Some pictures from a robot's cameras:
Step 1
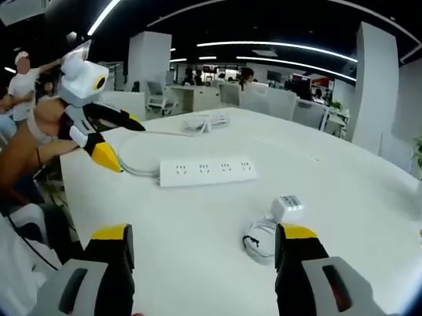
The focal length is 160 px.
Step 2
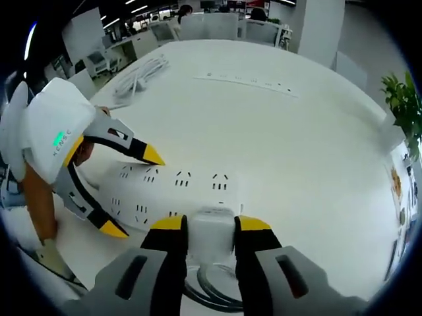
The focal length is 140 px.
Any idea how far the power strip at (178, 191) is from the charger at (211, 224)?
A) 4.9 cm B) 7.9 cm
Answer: B
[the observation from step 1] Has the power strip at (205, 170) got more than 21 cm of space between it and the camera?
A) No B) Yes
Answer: B
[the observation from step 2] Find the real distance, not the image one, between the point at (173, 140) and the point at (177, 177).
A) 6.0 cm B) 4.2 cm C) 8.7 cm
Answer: C
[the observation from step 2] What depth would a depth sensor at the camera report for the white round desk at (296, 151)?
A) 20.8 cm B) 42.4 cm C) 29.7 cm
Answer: A
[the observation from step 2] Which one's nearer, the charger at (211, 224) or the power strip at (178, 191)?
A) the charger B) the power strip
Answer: A
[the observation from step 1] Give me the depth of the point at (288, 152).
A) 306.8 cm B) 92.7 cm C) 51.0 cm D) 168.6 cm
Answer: C
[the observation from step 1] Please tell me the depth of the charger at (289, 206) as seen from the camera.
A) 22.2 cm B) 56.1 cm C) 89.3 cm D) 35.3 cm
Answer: A
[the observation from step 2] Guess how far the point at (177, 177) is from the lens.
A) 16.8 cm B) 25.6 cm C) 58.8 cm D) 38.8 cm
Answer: A
